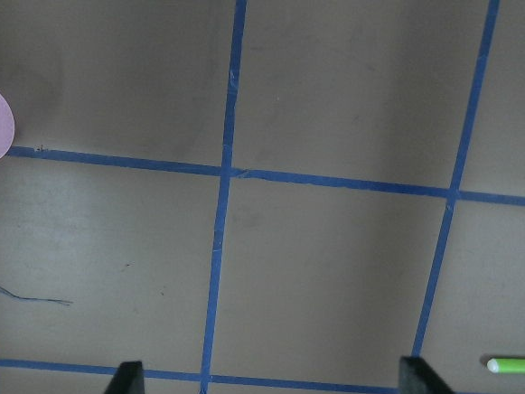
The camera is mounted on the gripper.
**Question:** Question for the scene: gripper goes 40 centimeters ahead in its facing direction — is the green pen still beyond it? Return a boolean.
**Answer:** False

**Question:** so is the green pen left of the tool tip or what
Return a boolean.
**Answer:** False

